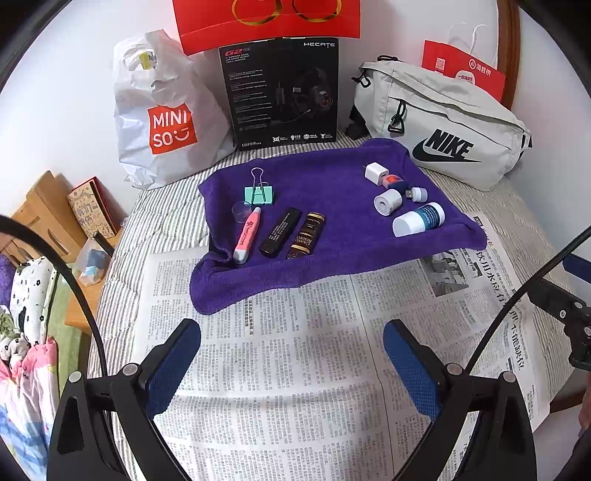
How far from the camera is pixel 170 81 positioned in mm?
220

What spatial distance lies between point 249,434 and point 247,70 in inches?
19.91

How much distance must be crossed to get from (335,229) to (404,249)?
0.09 meters

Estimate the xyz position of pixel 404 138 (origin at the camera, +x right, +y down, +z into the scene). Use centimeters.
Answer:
(20.6, -21.7, 33.8)

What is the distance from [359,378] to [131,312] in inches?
11.21

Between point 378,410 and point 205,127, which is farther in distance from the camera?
point 205,127

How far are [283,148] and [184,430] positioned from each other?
492mm

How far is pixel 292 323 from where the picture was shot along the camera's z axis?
22.5 centimetres

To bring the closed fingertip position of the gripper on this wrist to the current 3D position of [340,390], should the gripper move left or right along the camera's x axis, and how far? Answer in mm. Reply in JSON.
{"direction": "right", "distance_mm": 44}

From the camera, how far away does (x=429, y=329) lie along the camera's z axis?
204 mm

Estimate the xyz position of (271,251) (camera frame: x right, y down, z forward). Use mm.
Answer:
(-24, -7, 262)

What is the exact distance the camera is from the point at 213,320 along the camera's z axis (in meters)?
0.23

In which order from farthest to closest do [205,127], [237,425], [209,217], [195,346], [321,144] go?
1. [321,144]
2. [205,127]
3. [209,217]
4. [237,425]
5. [195,346]

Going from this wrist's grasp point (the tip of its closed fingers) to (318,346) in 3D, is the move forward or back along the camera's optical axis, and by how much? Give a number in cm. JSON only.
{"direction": "forward", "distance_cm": 7.7}

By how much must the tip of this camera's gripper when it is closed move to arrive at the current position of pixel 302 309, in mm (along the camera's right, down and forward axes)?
(11, 20, 104)

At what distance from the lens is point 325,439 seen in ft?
0.49

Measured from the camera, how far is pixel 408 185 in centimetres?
33.3

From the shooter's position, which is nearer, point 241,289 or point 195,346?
point 195,346

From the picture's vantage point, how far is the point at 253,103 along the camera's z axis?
1.149 ft

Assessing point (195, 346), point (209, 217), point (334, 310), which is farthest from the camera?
point (209, 217)

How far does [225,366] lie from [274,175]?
28.7cm

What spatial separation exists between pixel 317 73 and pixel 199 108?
0.708 ft

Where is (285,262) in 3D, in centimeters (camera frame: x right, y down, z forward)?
(-0.7, 0.5, 22.6)

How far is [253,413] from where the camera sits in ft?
0.55

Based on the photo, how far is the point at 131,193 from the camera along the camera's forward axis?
555 mm

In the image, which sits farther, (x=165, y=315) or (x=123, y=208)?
(x=123, y=208)

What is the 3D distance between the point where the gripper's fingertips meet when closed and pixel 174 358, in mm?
71
